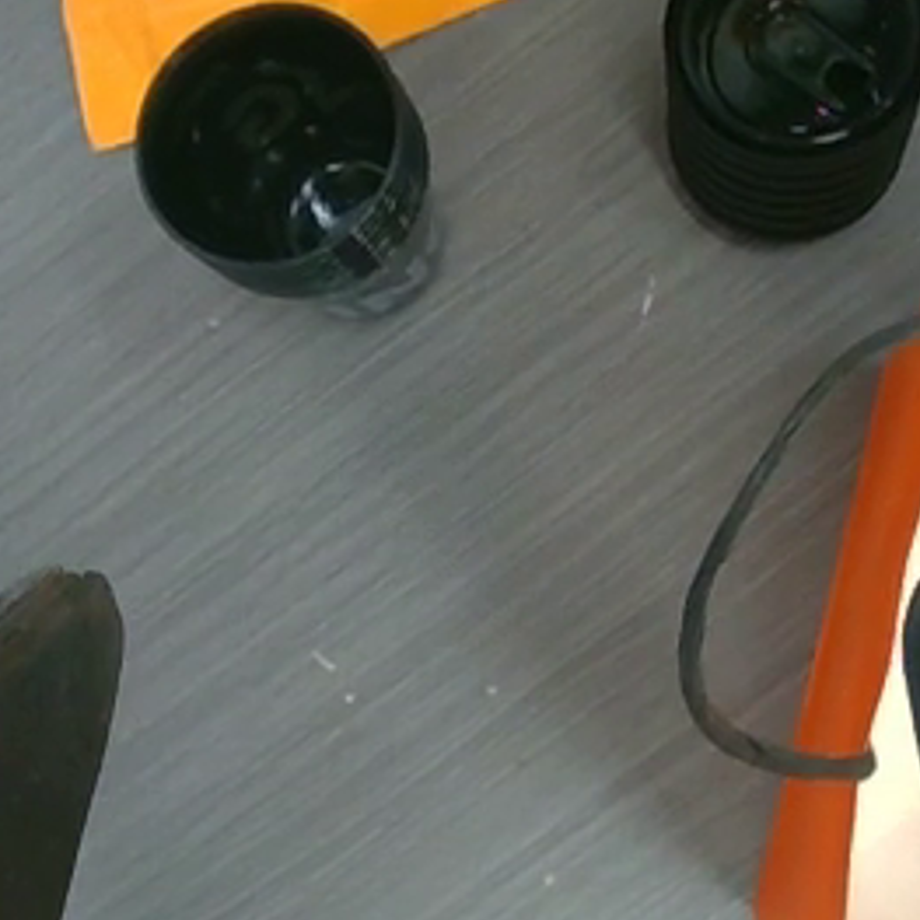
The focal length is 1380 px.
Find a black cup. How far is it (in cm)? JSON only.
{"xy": [281, 141], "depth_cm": 50.3}
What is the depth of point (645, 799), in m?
0.512
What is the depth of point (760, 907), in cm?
47.9
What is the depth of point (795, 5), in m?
0.467
